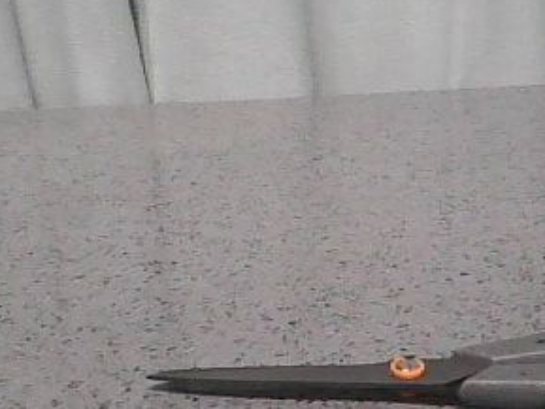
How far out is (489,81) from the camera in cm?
59.7

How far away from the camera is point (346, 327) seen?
1.071 ft

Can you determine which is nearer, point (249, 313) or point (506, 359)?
point (506, 359)

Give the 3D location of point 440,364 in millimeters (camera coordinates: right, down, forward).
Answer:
(52, 50, 284)

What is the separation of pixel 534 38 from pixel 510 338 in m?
0.341

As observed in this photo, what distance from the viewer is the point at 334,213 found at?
16.69 inches

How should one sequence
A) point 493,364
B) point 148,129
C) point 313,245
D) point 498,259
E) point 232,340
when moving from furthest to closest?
point 148,129
point 313,245
point 498,259
point 232,340
point 493,364

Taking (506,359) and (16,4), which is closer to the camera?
(506,359)

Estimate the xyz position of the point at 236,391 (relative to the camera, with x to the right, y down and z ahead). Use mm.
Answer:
(-11, 58, 289)

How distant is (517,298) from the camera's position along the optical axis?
0.336 m

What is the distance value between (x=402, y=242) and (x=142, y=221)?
0.397 ft

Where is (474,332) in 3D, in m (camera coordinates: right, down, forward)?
(0.070, 0.045, 0.317)

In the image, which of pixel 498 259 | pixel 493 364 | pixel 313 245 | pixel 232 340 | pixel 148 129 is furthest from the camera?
pixel 148 129

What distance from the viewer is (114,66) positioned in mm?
595

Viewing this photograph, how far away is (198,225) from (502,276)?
0.140 meters

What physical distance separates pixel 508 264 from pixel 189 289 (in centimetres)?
12.6

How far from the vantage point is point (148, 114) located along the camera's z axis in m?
0.584

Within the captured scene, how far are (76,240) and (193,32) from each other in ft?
0.704

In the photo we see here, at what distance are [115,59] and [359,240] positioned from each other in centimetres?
26.2

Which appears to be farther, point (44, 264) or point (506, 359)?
point (44, 264)

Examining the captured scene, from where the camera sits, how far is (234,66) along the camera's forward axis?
596mm

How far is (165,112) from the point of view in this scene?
1.924 ft

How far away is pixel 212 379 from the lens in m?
0.291
